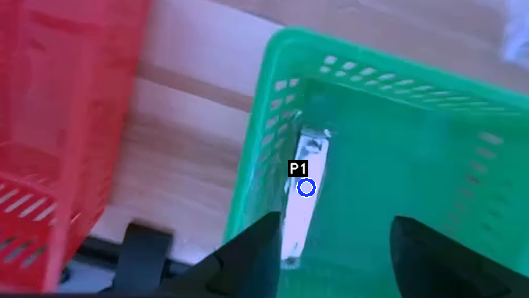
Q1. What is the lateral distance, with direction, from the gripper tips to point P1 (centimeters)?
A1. left by 1.0

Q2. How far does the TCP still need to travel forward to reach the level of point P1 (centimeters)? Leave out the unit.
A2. 6.1

